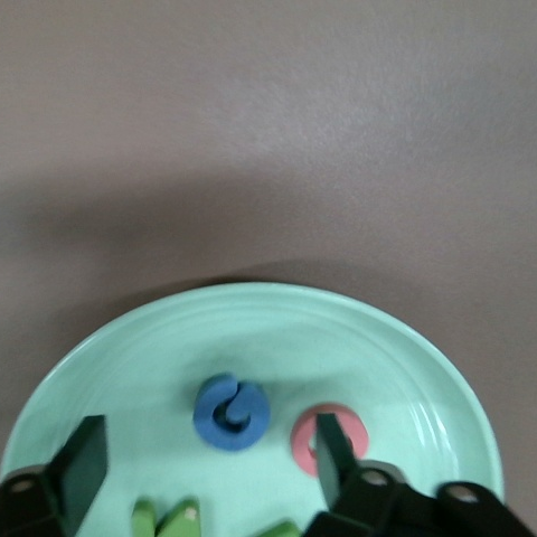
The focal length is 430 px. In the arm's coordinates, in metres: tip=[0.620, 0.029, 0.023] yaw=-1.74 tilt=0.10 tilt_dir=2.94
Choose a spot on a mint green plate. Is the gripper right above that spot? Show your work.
Mint green plate: pixel (314, 346)
Where the gripper would land: (211, 408)
Offset right in the image ≈ 0.044 m
Offset up in the image ≈ 0.024 m
Image right, in the arm's axes = (cos(yaw), sin(yaw)) = (cos(-1.74), sin(-1.74)) = (-0.168, -0.986)
Image up, in the arm's axes = (-sin(yaw), cos(yaw)) = (0.986, -0.168)
Move = offset right × image right + offset up × image up = 0.044 × (-0.168, -0.986) + 0.024 × (0.986, -0.168) = (0.016, -0.047) m
Goal = tip + move = (0.620, 0.029) + (0.016, -0.047) = (0.636, -0.018) m
Distance to move = √(0.016² + (-0.047)²) = 0.050 m
Lined up (within 0.02 m)? 0.050 ≥ 0.02, so no
